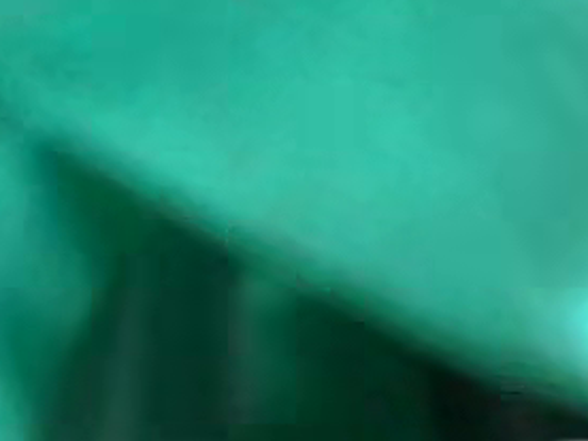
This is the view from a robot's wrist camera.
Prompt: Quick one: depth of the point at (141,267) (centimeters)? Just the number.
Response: 7.3

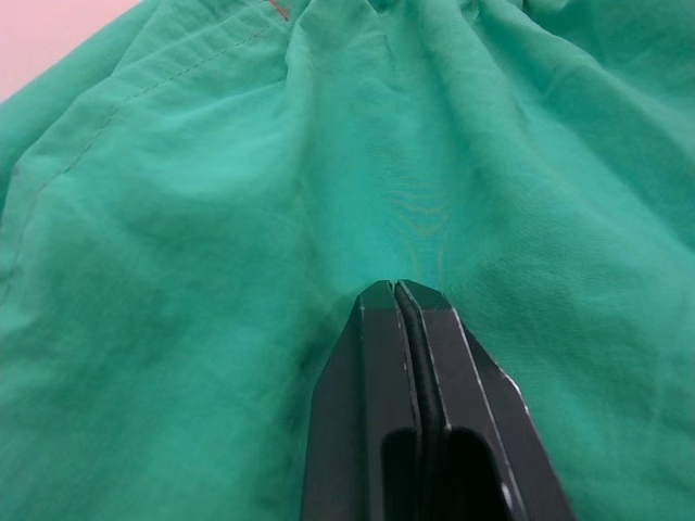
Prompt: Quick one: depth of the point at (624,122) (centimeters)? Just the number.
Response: 11.0

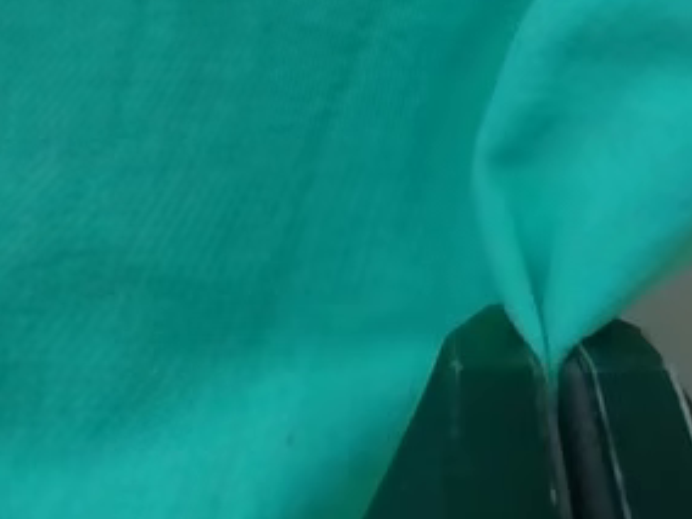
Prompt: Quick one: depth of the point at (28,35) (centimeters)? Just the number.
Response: 8.5

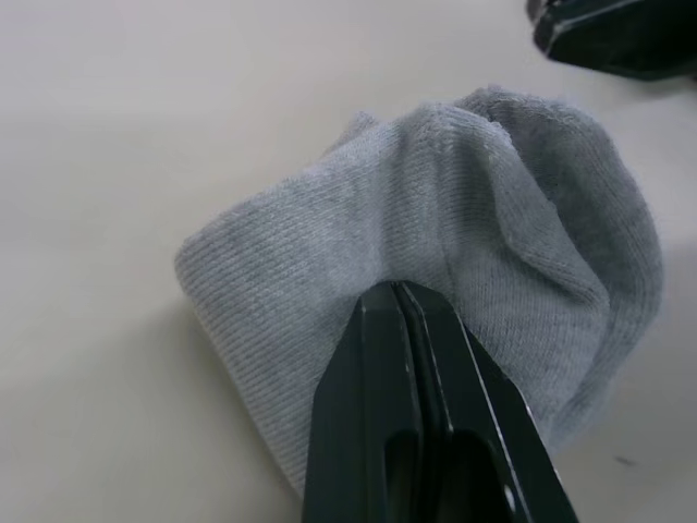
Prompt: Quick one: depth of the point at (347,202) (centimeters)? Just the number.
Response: 8.9

